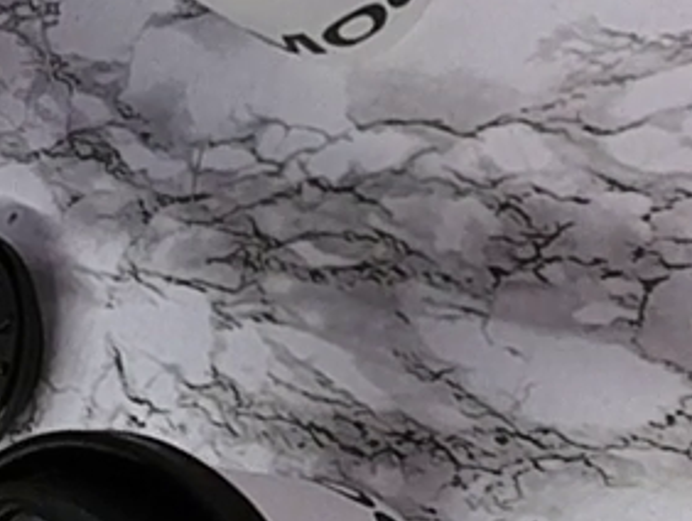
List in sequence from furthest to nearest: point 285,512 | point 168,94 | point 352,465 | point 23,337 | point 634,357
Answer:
1. point 168,94
2. point 23,337
3. point 352,465
4. point 634,357
5. point 285,512

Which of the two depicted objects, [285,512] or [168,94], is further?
[168,94]

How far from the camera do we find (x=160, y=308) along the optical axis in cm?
27.0

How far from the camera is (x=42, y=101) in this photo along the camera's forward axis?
31.2 centimetres

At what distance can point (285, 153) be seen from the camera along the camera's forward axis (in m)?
0.26

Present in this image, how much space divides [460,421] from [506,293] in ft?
0.12

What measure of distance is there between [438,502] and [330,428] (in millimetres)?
38

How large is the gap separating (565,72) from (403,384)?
3.89 inches

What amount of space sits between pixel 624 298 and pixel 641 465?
0.04 metres

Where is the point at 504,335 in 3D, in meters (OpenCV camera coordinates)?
(0.042, 0.020, 0.224)

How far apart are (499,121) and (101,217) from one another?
0.14 m

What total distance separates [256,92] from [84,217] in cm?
7.7

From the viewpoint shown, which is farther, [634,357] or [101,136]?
[101,136]

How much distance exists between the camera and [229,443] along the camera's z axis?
251 millimetres

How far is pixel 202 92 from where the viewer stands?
281mm

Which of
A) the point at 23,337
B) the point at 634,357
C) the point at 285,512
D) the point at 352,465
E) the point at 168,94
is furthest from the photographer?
the point at 168,94

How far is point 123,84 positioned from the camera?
29.6 centimetres

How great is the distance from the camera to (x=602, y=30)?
22.9 cm

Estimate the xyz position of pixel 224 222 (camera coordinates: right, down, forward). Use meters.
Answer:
(-0.038, -0.012, 0.267)

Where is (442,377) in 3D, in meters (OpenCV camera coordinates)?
(0.026, 0.032, 0.229)

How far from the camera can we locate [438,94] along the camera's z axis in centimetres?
24.6

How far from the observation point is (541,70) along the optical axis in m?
0.23
